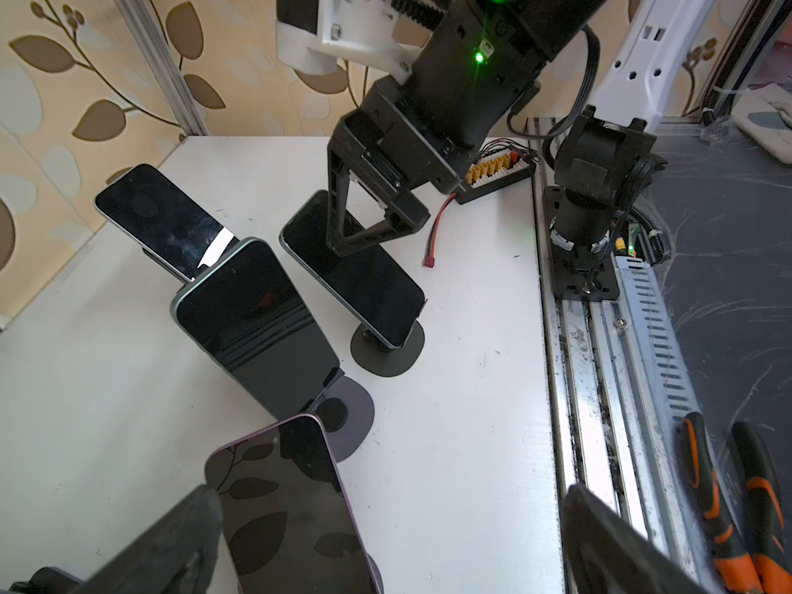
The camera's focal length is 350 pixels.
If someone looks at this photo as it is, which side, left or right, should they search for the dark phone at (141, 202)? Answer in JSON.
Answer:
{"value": "left"}
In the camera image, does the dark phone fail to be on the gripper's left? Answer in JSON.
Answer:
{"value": "no"}
